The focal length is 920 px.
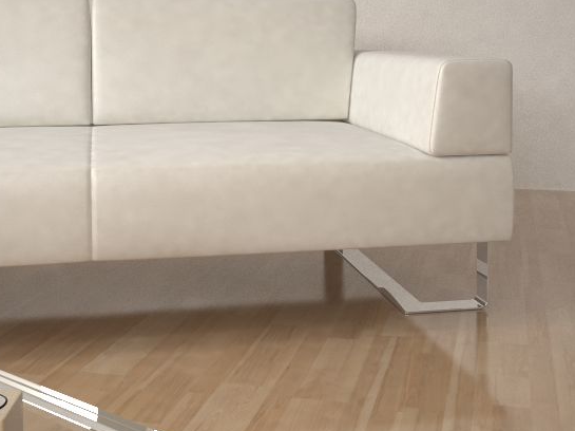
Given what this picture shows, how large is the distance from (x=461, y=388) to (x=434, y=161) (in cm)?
47

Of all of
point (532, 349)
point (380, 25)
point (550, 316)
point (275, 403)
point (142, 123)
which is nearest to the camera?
point (275, 403)

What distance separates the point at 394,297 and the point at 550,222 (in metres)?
1.06

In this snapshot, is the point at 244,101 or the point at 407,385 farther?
the point at 244,101

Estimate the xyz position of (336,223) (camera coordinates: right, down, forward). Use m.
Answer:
(0.10, 0.01, 1.92)

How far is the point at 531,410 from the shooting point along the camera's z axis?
1.63m

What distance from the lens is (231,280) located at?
242cm

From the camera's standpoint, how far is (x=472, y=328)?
2.05 m

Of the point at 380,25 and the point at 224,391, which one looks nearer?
the point at 224,391

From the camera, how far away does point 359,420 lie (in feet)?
5.22

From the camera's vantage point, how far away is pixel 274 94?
246 centimetres

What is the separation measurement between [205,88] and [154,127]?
8.2 inches

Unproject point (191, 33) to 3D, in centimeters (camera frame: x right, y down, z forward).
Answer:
(-26, -48, 241)

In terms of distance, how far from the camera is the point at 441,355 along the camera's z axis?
1.89 m

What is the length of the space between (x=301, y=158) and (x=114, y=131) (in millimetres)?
540

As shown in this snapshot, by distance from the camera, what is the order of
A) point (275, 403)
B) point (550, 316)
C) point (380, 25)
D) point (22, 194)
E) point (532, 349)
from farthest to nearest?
point (380, 25) > point (550, 316) > point (532, 349) > point (22, 194) > point (275, 403)

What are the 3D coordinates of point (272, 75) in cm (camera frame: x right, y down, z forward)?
(-4, -37, 245)

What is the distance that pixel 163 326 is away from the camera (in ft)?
6.76

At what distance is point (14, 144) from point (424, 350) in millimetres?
953

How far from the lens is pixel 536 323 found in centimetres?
208

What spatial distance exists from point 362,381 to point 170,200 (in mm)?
500

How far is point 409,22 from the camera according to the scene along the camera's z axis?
369 cm

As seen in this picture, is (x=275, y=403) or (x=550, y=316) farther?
(x=550, y=316)
